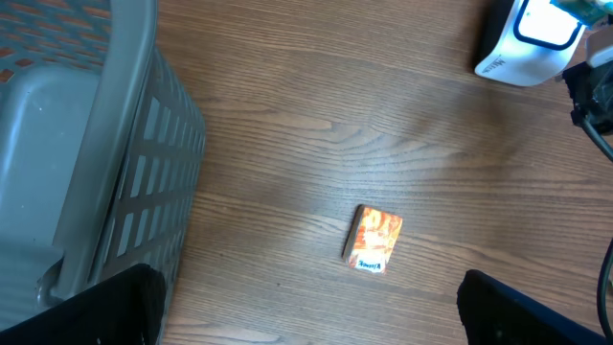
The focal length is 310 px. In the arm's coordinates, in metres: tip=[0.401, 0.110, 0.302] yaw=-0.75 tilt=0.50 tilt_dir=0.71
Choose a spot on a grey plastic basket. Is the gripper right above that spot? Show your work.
Grey plastic basket: at (102, 124)
Where the gripper would land: (292, 209)
Gap right in the image ≈ -0.075 m
Gap up in the image ≈ 0.053 m
Image right, in the arm's axes = (cos(yaw), sin(yaw)) = (cos(-0.75), sin(-0.75)) = (0.732, -0.682)
Image up, in the arm's axes = (-sin(yaw), cos(yaw)) = (0.682, 0.732)
Move = gap right * image right + gap up * image up = -0.075 * (0.732, -0.682) + 0.053 * (0.682, 0.732) = (-0.019, 0.090) m
New position = tip + move = (0.401, 0.110) + (-0.019, 0.090) = (0.382, 0.200) m
Distance to move = sqrt((-0.019)^2 + 0.090^2) = 0.092 m
Lined up (within 0.02 m)? 0.092 >= 0.02, so no
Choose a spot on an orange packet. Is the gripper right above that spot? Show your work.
Orange packet: at (375, 228)
Where the gripper would land: (292, 209)
Gap right in the image ≈ 0.100 m
Gap up in the image ≈ -0.020 m
Image right, in the arm's axes = (cos(yaw), sin(yaw)) = (cos(-0.75), sin(-0.75)) = (0.732, -0.682)
Image up, in the arm's axes = (-sin(yaw), cos(yaw)) = (0.682, 0.732)
Move = gap right * image right + gap up * image up = 0.100 * (0.732, -0.682) + (-0.020) * (0.682, 0.732) = (0.060, -0.083) m
New position = tip + move = (0.401, 0.110) + (0.060, -0.083) = (0.461, 0.027) m
Distance to move = sqrt(0.060^2 + (-0.083)^2) = 0.102 m
Lined up (within 0.02 m)? 0.102 >= 0.02, so no
